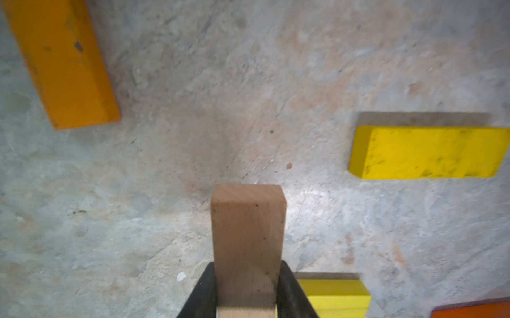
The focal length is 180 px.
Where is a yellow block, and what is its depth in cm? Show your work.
Position in the image: (394, 153)
Edges: (429, 127), (429, 178)
Apparent span = 178 − 127 = 51 px
Actual span ≈ 3.1 cm
Depth = focal length × actual span ÷ apparent span = 180 × 3.1 ÷ 51 = 10.9 cm
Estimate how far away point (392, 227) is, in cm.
13.8
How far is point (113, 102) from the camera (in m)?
0.097
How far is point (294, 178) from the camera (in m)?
0.121
